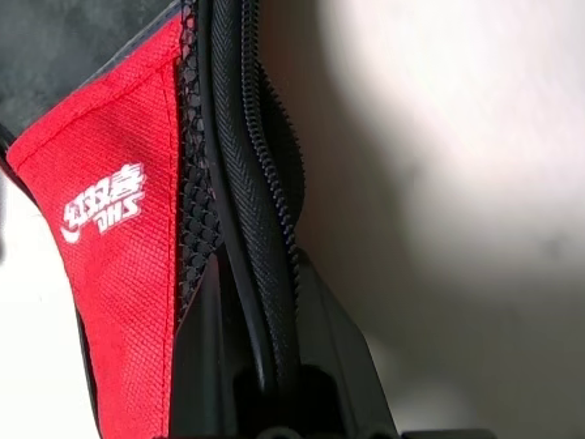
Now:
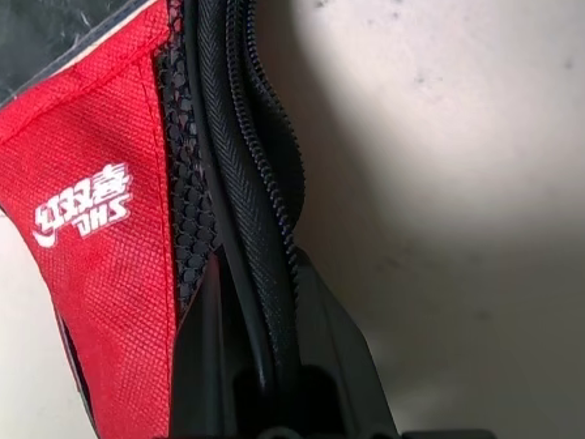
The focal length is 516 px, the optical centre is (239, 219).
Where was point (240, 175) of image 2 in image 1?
moved
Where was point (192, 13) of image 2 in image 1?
moved
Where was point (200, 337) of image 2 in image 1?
on the gripper
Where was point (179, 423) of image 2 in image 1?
on the gripper
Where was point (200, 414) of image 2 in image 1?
on the gripper
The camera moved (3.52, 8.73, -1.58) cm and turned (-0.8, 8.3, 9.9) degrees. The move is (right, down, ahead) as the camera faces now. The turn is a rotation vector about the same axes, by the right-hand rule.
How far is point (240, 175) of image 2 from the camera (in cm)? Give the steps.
Same point in image 1: it moved, so can't triangulate
Depth ≈ 10.7 cm
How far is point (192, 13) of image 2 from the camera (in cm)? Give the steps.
Same point in image 1: it moved, so can't triangulate
Depth ≈ 11.7 cm
